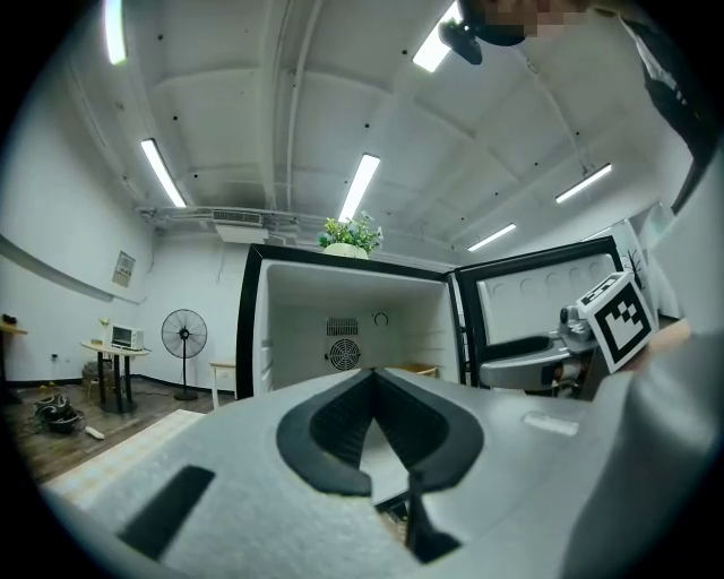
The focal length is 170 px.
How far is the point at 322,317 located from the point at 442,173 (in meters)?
3.40

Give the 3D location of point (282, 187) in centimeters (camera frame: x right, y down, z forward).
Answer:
(-137.9, -169.9, 245.9)

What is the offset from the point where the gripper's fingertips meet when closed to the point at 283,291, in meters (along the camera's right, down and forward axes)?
(-0.161, -0.048, 0.195)

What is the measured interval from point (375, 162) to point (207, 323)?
377.4cm

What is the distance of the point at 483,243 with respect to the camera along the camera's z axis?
3.36 metres

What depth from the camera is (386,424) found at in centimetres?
9.3

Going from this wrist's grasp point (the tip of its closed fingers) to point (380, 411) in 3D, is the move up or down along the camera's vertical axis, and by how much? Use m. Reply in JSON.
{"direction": "down", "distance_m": 0.028}

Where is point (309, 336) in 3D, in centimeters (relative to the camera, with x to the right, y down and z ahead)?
(-13.7, 12.0, 40.4)

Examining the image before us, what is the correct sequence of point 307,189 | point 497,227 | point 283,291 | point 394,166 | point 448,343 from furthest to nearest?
point 497,227 → point 307,189 → point 394,166 → point 448,343 → point 283,291

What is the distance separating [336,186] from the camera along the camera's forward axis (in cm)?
277.4

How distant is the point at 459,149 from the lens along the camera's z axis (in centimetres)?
209.2

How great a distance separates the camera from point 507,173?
235.5 centimetres

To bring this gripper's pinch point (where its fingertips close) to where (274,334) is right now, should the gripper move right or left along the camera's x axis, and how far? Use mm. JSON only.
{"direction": "left", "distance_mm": 218}

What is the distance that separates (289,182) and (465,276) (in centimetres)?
292.2

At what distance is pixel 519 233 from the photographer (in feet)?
11.51

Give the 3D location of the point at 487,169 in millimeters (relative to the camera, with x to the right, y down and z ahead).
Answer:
(2255, -2202, 2364)

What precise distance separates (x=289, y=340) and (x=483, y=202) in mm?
4534

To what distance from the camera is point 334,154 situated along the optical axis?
7.141 ft

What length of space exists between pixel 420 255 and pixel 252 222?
3663 millimetres

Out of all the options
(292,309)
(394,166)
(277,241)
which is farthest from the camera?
(277,241)

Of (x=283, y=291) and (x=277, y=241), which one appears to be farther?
(x=277, y=241)

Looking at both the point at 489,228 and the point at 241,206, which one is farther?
the point at 489,228

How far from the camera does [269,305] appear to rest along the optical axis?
0.26 metres

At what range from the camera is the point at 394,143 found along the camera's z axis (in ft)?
6.78

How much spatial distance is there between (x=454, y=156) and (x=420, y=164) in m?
0.60

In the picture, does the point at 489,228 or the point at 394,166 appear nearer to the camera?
the point at 394,166

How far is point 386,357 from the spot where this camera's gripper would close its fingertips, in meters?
0.40
